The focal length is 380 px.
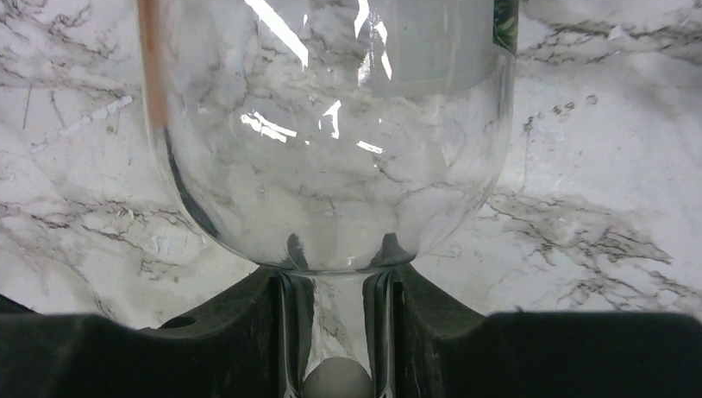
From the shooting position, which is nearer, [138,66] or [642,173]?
[642,173]

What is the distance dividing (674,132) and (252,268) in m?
0.259

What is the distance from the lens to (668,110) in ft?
0.660

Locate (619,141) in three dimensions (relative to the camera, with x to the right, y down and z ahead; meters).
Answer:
(0.151, -0.032, 0.206)

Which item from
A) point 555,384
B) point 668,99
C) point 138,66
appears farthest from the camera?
point 138,66

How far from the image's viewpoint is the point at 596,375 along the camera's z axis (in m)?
0.031

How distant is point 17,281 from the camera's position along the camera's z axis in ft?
0.890

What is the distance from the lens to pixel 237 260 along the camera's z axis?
0.802 ft

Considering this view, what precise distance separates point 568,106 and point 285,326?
0.640 ft

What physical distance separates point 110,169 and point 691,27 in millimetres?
356

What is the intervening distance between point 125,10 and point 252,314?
253 mm

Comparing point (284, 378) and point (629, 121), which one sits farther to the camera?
point (629, 121)

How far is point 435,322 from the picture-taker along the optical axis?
2.80 inches

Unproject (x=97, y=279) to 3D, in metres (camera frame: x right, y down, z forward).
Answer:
(-0.178, 0.056, 0.261)

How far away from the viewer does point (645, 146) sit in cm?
20.4

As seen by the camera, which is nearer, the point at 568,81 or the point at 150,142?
the point at 568,81

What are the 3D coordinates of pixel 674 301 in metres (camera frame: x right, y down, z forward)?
(0.185, 0.059, 0.207)

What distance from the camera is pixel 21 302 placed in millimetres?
272

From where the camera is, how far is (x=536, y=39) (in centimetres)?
20.9

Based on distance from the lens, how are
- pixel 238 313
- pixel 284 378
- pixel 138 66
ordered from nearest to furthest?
pixel 238 313, pixel 284 378, pixel 138 66

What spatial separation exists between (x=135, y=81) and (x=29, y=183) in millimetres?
109

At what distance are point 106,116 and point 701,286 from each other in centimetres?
37.8

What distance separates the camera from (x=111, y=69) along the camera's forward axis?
0.248m
